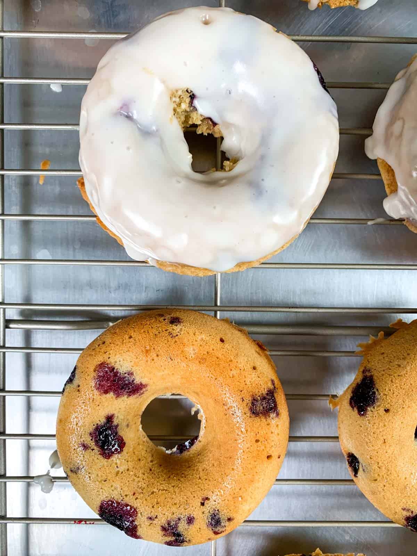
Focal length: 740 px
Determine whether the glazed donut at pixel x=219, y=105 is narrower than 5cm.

nope

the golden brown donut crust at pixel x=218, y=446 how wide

around 8cm

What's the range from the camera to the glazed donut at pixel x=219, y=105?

around 22cm

